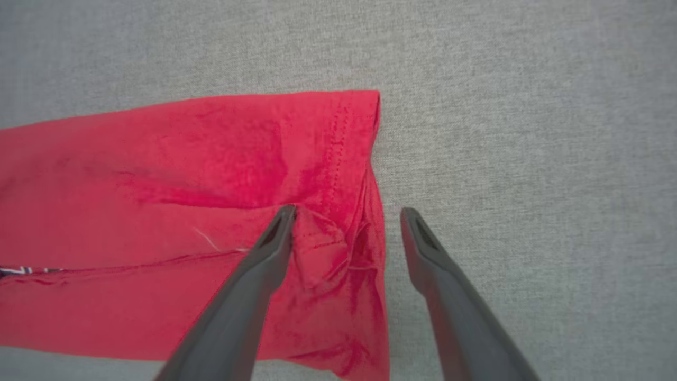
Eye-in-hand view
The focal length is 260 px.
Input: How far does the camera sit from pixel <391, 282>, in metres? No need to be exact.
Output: Roughly 0.13m.
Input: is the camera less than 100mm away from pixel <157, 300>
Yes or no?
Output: No
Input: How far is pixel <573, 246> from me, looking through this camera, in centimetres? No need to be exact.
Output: Pixel <573, 246> sits about 11cm away.
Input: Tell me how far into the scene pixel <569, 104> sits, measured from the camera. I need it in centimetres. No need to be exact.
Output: It's 12cm away.
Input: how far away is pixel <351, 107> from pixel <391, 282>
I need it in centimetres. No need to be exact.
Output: The distance is about 9cm.
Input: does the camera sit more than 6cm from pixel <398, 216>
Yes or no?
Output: Yes
